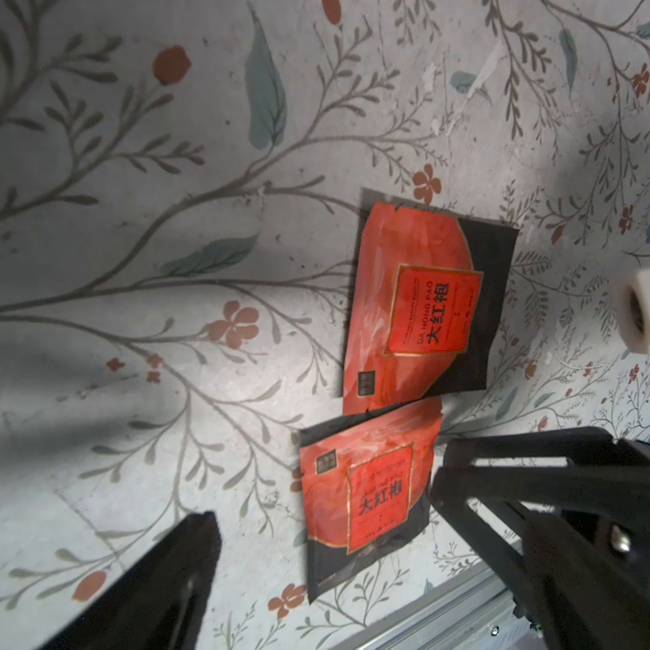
How far sideways must you move the gripper to be aligned with the end red tea bag seen at (434, 262) in inches? Count right as positive.

1.1

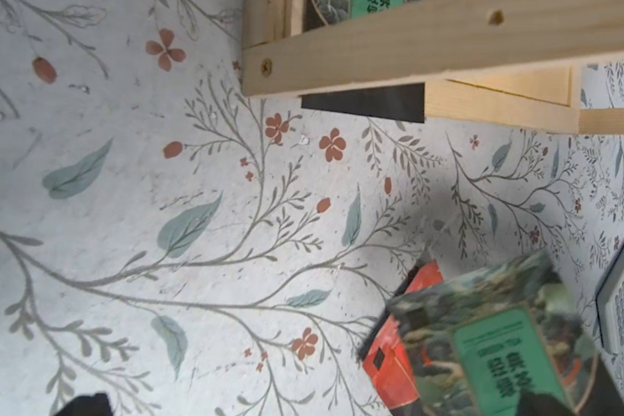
How far sideways must you move the gripper to be aligned with the orange-red-fronted packet seen at (387, 365) in inches? Positive means right.

1.8

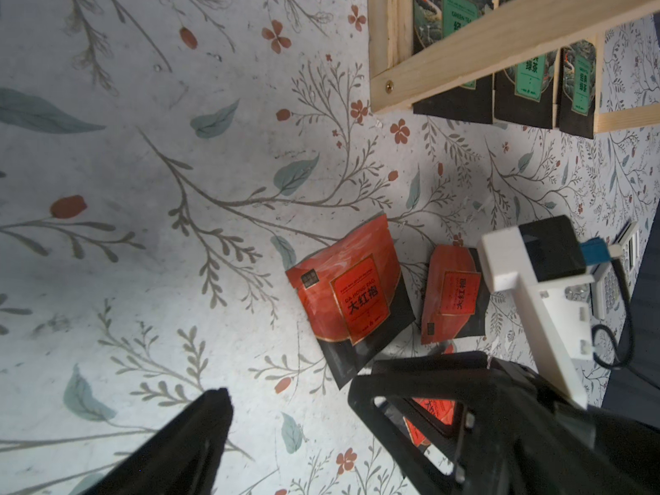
How far sideways must you move the gripper to be aligned with the orange-red packet seen at (347, 282) in inches? Positive means right.

-0.3

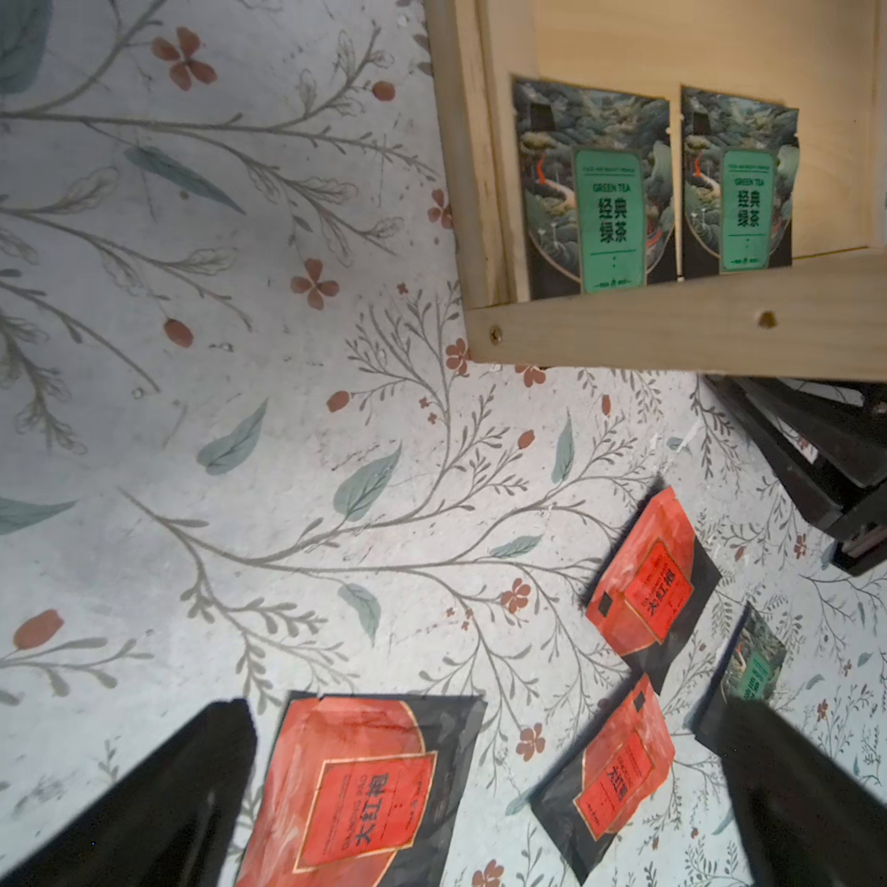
How far sideways must you move the gripper to be aligned with the orange-red-fronted packet seen at (660, 577) in inches? Use signs: + is right.

3.8

